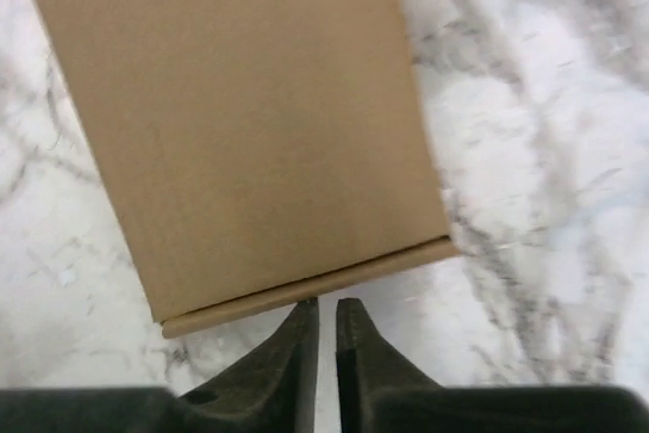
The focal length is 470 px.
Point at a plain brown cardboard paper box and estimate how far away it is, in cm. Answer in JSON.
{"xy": [243, 88], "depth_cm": 12.4}
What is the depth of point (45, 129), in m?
0.170
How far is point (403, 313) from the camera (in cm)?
19.4
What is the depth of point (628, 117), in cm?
18.9
